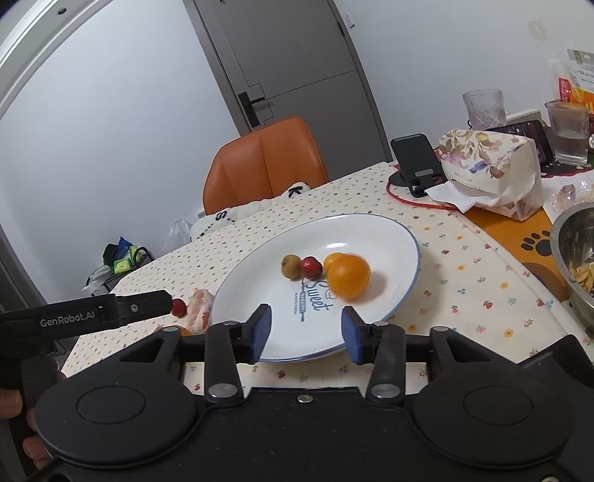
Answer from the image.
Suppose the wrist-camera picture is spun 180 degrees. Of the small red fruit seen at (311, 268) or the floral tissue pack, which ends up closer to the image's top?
The small red fruit
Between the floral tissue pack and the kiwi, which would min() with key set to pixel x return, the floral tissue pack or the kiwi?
The kiwi
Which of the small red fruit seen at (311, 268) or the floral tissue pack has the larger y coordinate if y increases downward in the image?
The small red fruit
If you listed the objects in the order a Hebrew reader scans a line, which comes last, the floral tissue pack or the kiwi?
The kiwi
